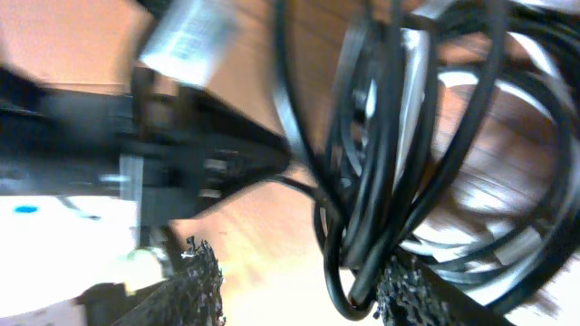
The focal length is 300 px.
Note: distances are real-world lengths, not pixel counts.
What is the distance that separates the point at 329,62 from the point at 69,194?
0.496 feet

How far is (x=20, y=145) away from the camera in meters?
0.130

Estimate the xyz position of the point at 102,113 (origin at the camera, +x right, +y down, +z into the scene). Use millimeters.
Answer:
(-92, -24, 146)

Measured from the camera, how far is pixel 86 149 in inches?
5.45

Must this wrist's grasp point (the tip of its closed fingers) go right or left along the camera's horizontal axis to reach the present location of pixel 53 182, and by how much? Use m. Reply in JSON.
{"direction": "left", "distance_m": 0.110}

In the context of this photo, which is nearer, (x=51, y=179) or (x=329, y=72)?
(x=51, y=179)

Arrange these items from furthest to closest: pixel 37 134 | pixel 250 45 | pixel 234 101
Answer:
pixel 234 101 → pixel 250 45 → pixel 37 134

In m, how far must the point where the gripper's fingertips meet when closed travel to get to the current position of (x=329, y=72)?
0.117

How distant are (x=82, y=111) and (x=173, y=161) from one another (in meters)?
0.049

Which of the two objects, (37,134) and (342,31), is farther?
(342,31)

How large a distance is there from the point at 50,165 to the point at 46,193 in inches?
0.56

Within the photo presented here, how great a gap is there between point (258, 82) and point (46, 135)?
0.140 meters

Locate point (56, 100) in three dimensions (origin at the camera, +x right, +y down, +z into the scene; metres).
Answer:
(-0.113, -0.030, 0.142)

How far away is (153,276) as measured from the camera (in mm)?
487

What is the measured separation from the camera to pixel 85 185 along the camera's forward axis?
0.463 feet

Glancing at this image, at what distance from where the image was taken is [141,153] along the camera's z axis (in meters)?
0.142

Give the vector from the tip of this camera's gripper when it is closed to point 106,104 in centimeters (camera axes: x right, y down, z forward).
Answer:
(-9.1, -6.4, 5.3)

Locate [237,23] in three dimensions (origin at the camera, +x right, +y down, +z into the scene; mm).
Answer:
(-41, -116, 244)

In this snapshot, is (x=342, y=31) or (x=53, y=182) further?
(x=342, y=31)

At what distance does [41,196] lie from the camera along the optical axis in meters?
0.137

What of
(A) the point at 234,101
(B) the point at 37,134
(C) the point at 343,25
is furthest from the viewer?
(A) the point at 234,101

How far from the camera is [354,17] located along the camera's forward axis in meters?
0.151

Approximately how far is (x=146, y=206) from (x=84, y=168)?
34mm

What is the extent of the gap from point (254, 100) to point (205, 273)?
0.174 meters

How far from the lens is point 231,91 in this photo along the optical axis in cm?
26.9

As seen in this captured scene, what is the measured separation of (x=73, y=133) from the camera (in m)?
0.138
